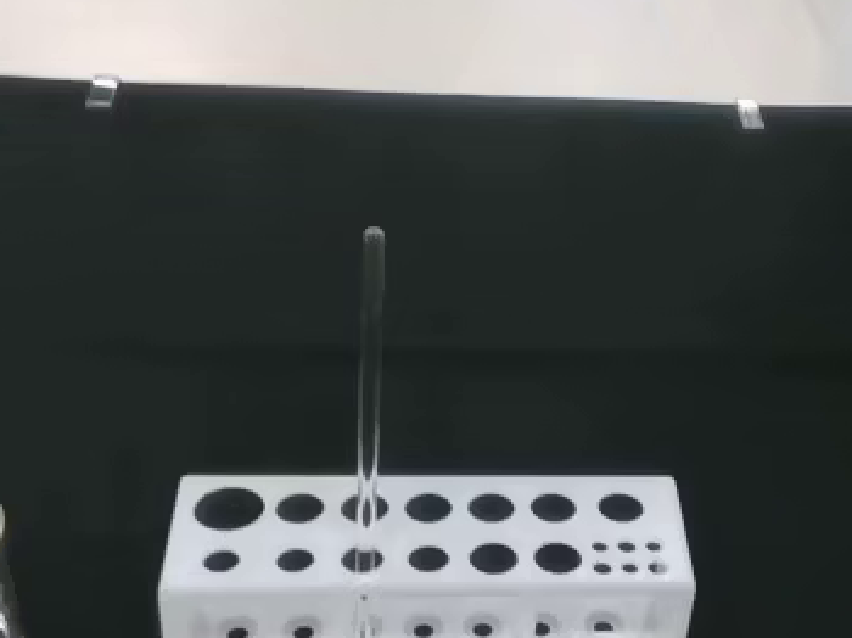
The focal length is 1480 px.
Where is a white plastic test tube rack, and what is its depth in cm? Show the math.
Pixel: (531, 597)
Edges: (164, 629), (687, 629)
Apparent size = 687 − 164 = 523 px
Real size ≈ 22.7 cm
Depth = focal length × real size / apparent size = 1480 × 22.7 / 523 = 64.2 cm
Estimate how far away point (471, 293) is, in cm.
96.2
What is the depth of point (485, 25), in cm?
288.4
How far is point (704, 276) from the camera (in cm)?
100.6
